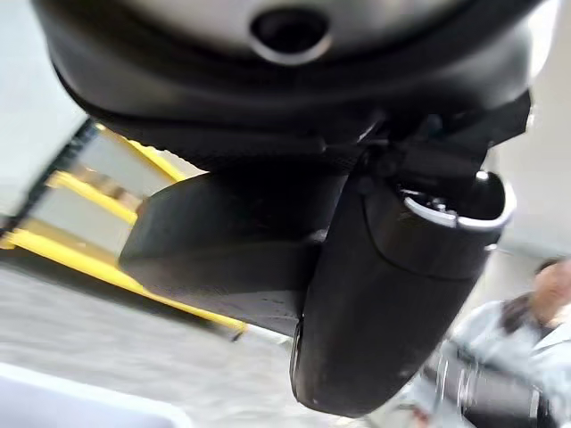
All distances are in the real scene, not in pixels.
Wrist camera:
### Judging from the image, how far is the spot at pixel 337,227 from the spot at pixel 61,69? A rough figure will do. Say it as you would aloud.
three inches

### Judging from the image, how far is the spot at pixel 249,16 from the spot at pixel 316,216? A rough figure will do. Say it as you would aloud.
two inches

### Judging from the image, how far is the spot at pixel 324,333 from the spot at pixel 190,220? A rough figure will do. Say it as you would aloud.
three inches

